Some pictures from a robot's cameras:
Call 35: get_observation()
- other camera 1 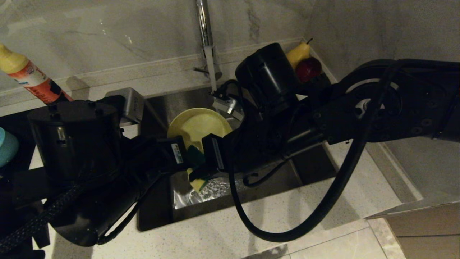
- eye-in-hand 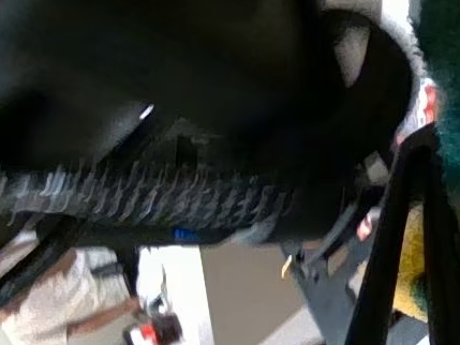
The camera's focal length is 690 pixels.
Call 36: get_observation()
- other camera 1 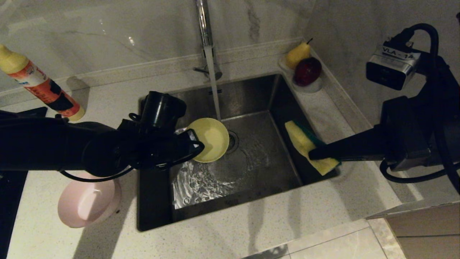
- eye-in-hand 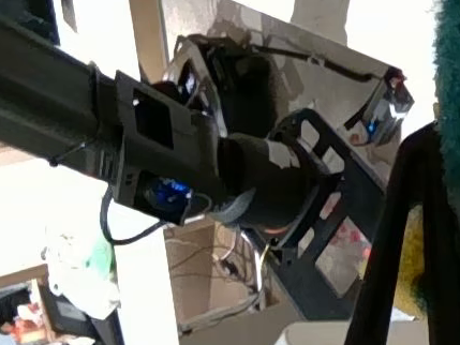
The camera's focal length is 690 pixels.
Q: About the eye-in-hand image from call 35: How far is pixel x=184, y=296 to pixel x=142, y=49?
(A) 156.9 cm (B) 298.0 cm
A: A
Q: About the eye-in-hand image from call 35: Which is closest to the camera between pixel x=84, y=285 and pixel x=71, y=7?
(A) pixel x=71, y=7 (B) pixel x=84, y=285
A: A
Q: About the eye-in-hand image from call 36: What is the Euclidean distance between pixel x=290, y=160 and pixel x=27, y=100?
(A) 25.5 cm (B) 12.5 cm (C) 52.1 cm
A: A
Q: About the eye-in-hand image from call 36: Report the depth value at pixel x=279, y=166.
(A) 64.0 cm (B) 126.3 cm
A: A
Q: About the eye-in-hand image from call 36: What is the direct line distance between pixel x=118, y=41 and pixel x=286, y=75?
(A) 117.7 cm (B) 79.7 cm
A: A
